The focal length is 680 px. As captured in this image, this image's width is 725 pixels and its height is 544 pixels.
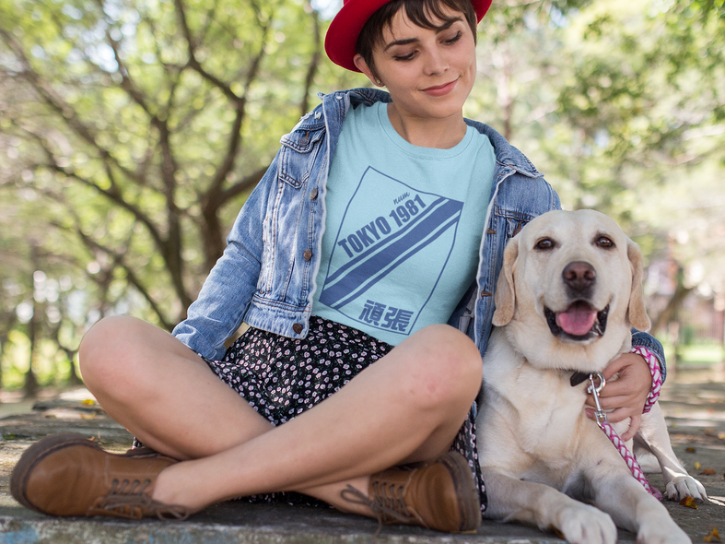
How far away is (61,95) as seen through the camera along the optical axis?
1136 cm

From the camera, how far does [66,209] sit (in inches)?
610

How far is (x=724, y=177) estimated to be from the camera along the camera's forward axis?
17909mm

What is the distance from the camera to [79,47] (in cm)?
1069

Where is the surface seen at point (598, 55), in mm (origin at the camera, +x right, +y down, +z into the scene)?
(5746, -5264, 16311)

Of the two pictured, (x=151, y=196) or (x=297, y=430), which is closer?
(x=297, y=430)

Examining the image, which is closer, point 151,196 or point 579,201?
point 151,196

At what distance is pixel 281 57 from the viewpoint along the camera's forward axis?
1230cm

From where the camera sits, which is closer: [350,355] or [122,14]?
[350,355]

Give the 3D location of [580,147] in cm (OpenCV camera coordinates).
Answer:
(715, -409, 2197)

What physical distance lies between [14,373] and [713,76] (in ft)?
84.8

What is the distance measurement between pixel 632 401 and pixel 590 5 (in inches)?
346

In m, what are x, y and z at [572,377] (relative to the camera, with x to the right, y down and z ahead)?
(0.78, 0.39, 2.49)

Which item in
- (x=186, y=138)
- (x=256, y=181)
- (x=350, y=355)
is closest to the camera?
(x=350, y=355)

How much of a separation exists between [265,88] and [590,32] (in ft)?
21.8

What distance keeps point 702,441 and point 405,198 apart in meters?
3.78

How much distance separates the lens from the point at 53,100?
1064cm

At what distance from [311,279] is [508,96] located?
17.4m

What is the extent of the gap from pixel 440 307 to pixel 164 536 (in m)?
1.34

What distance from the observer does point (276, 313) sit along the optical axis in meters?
2.53

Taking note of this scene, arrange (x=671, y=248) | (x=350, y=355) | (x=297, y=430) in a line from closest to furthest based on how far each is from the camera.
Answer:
1. (x=297, y=430)
2. (x=350, y=355)
3. (x=671, y=248)

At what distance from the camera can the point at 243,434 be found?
2.03 m

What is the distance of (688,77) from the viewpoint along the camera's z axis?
50.9 feet
